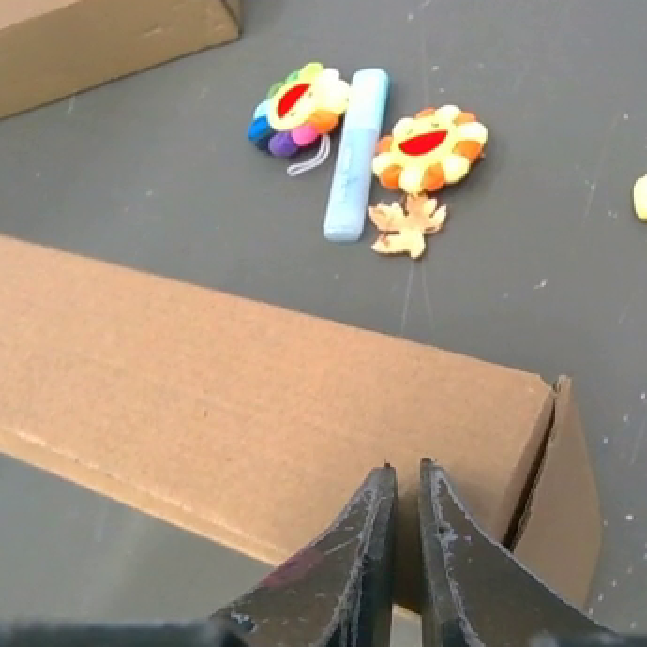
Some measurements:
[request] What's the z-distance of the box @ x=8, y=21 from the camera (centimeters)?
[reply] 50.1 centimeters
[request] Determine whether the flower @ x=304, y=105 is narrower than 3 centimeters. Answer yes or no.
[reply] No
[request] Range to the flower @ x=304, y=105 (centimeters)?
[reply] 45.4 centimeters
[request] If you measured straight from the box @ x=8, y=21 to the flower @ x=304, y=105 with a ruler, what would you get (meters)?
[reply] 0.231 meters
